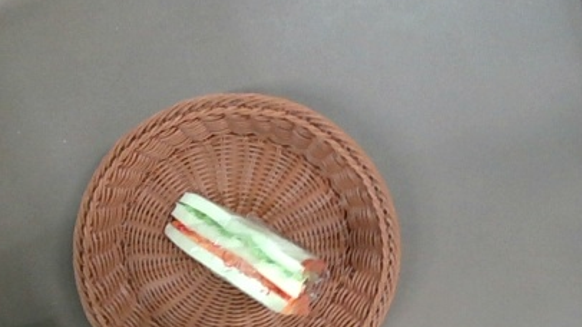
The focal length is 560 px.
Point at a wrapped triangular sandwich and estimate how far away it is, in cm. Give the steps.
Location: (244, 254)
Endpoints: (227, 282), (260, 225)
Apparent size = √((260 - 227)² + (282 - 225)²) = 66 px
Actual size ≈ 5.6 cm
Distance = focal length · actual size / apparent size = 560 · 5.6 / 66 = 47.5 cm
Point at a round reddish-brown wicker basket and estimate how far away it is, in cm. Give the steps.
Location: (129, 310)
Endpoints: (73, 250), (399, 250)
Apparent size = 399 - 73 = 326 px
Actual size ≈ 29.3 cm
Distance = focal length · actual size / apparent size = 560 · 29.3 / 326 = 50.3 cm
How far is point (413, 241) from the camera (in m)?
0.555
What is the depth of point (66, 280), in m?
0.564
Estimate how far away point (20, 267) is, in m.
0.561
